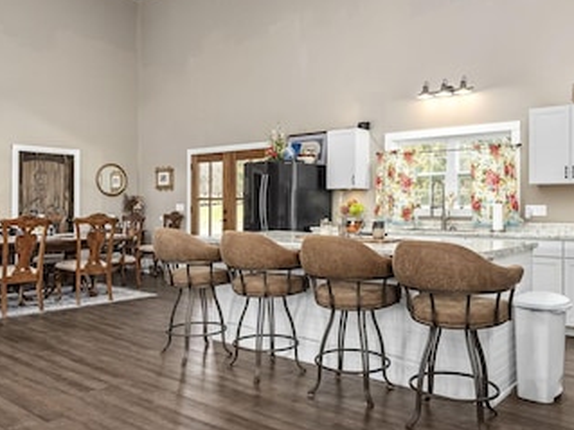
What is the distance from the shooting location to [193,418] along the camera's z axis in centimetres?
296

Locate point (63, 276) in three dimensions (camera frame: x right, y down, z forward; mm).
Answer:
(-2848, 786, 7131)

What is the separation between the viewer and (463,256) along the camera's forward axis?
8.57 feet

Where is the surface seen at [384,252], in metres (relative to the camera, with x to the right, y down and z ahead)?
(0.58, 0.23, 3.25)

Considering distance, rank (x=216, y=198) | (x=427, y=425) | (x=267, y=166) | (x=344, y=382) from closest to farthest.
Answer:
(x=427, y=425) → (x=344, y=382) → (x=267, y=166) → (x=216, y=198)

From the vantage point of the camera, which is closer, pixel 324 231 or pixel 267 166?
pixel 324 231

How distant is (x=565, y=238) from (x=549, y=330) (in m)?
1.98

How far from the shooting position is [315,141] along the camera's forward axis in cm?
717

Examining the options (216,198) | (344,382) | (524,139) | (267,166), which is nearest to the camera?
(344,382)

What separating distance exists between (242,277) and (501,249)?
1650 mm

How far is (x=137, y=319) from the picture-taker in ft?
18.3

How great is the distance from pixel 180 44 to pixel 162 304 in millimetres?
5075

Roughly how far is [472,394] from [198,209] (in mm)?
6731

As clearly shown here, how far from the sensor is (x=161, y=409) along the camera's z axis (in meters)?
3.10

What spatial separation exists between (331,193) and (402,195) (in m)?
1.05

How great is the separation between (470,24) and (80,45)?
21.6 ft

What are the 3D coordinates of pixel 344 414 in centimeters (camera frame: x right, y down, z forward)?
(32, 109, 298)

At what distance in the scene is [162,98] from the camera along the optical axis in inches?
387

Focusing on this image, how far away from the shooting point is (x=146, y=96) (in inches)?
400

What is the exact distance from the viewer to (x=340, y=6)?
23.7 ft

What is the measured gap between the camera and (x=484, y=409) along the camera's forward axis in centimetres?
299

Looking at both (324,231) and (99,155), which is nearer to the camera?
(324,231)

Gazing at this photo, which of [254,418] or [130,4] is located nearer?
[254,418]
